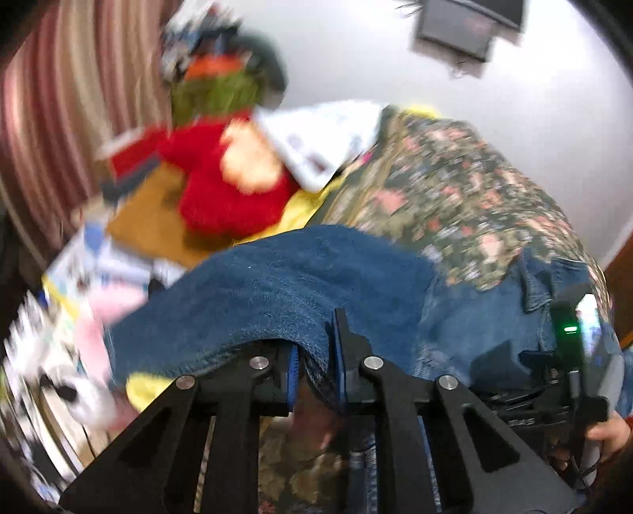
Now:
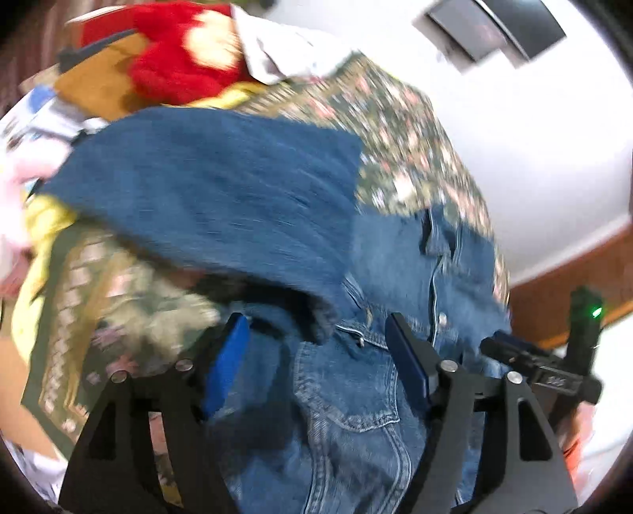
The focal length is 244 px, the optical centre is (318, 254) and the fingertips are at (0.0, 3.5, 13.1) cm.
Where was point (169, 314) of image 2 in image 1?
[306, 472]
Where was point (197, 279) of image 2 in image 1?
[325, 439]
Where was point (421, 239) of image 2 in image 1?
[521, 298]
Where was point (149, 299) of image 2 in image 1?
[285, 465]
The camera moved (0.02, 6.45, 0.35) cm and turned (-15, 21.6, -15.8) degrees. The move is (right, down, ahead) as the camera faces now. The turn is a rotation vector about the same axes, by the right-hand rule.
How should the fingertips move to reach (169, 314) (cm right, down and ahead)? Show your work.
Same point in image 1: (306, 472)
Lens distortion: too large to triangulate
Estimated depth ≈ 12.5 cm
Right of the camera ≈ -9.0 cm
Down from the camera ≈ 3.6 cm
Offset = (right, down, depth) - fingertips = (-9.0, 3.6, 12.5) - (0.0, 3.5, 13.1) = (-9.0, 0.1, -0.6) cm
Would closing now pinch that exact spot? no
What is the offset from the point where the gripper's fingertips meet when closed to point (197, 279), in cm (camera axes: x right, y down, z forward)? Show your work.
Same point in image 1: (325, 439)
Lens distortion: too large to triangulate
Estimated depth ≈ 13.8 cm
Right of the camera ≈ -7.5 cm
Down from the camera ≈ 1.5 cm
Offset = (right, down, depth) - fingertips = (-7.5, 1.5, 13.8) - (0.0, 3.5, 13.1) = (-7.5, -2.0, 0.7) cm
Would closing now pinch that exact spot? no
